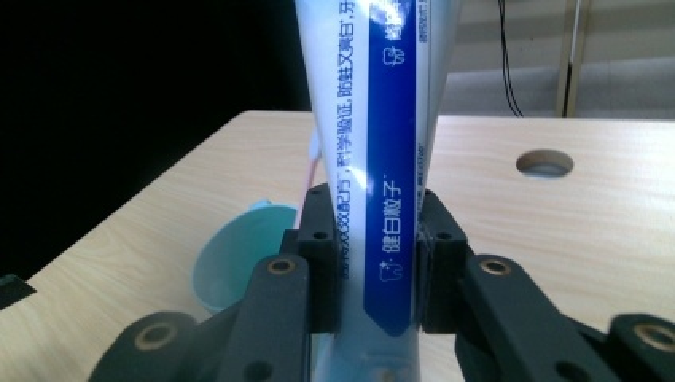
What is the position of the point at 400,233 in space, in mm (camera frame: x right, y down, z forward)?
(15, 10, 81)

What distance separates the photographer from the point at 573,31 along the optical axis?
3.733 ft

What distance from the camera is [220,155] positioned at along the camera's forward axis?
0.576m

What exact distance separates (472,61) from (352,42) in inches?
56.96

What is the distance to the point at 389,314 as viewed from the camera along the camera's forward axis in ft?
0.267

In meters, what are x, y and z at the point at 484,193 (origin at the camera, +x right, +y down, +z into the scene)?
(0.144, 0.003, 0.336)

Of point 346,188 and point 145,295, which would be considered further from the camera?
point 145,295

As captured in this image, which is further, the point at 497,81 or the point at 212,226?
the point at 497,81

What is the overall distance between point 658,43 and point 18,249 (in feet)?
6.524

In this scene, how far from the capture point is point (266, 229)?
0.260m

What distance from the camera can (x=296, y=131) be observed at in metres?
0.556

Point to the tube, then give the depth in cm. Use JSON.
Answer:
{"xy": [374, 159], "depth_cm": 7.6}

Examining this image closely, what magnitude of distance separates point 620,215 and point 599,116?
134.4 cm

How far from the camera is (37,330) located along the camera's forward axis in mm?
380

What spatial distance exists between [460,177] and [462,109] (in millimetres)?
1252

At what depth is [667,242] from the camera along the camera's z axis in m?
0.248

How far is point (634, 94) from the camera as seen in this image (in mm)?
1324

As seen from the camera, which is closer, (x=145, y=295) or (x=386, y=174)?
(x=386, y=174)
